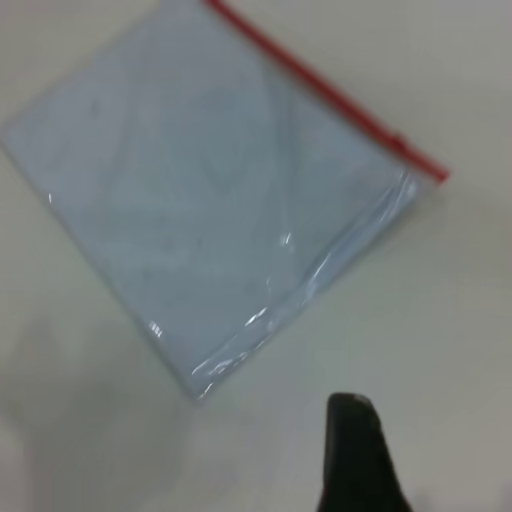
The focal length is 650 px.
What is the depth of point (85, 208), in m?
0.519
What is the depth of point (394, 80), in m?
0.494
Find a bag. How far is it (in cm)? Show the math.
Location: (207, 191)
Endpoints: (95, 268), (314, 73)
Size in pixels = √((314 - 95)² + (268 - 73)²) = 293 px
Real size ≈ 22.8 cm
Depth = focal length × real size / size in pixels = 650 × 22.8 / 293 = 50.6 cm
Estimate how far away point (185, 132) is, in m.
0.522
